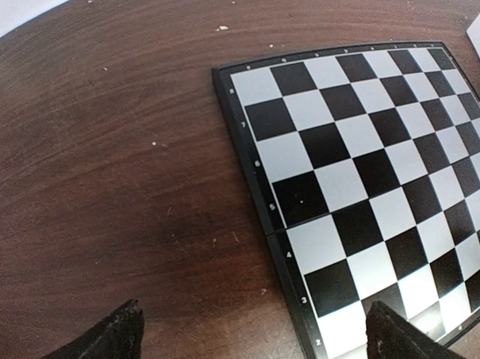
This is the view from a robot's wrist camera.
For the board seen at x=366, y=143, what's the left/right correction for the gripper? right: 8.5 cm
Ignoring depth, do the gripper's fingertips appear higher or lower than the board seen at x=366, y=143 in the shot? lower
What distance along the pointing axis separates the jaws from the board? 12.3 cm
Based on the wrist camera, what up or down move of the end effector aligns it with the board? up: 3.4 cm
